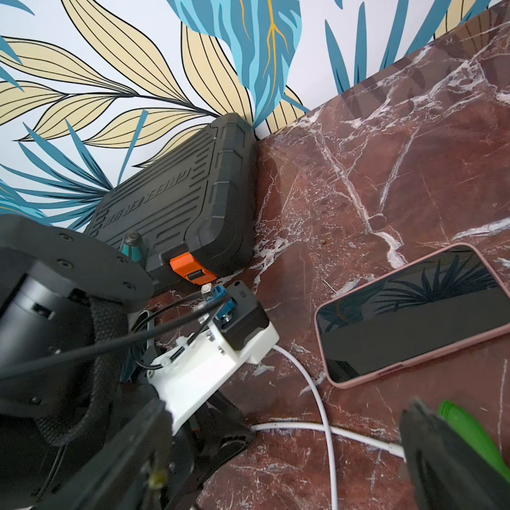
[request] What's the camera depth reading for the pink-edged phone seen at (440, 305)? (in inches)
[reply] Roughly 8.9 in from the viewpoint.
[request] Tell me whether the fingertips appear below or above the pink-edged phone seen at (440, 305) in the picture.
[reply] The fingertips appear below the pink-edged phone seen at (440, 305) in the picture.
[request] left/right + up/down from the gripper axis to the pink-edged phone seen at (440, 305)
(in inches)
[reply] Go 4.8 in to the right and 1.9 in down.
